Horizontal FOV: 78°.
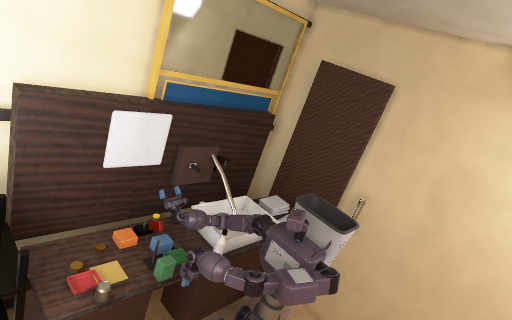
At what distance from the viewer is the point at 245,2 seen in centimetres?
232.7

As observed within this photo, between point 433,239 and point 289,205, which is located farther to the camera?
point 289,205

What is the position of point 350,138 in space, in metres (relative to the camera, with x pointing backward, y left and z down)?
(-2.709, -0.807, -0.184)

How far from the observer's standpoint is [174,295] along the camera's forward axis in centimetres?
234.1

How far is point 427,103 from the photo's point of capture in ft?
7.79

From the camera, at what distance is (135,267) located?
5.933ft

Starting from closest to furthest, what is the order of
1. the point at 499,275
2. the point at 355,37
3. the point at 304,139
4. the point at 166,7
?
the point at 166,7 → the point at 499,275 → the point at 355,37 → the point at 304,139

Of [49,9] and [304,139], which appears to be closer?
[49,9]

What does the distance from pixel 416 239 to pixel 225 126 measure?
1.75m

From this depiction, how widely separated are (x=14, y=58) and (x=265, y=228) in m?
1.59

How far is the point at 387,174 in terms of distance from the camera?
2.59 meters

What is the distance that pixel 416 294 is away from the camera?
248.7cm

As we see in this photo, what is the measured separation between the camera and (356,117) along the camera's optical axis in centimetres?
266.5

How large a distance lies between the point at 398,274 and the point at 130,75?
2.52 meters

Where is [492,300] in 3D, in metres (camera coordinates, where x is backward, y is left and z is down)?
(-2.162, -1.612, 0.958)

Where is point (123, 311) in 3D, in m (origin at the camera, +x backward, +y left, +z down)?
(-1.768, 0.739, 0.845)

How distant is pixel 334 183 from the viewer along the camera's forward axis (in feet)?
9.29

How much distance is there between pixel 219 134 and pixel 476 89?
1884 mm

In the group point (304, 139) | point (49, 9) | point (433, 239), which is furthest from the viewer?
point (304, 139)

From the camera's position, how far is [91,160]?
1961mm

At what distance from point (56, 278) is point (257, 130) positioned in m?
1.90

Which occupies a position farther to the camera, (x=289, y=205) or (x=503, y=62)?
(x=289, y=205)

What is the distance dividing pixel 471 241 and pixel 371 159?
90.8 cm
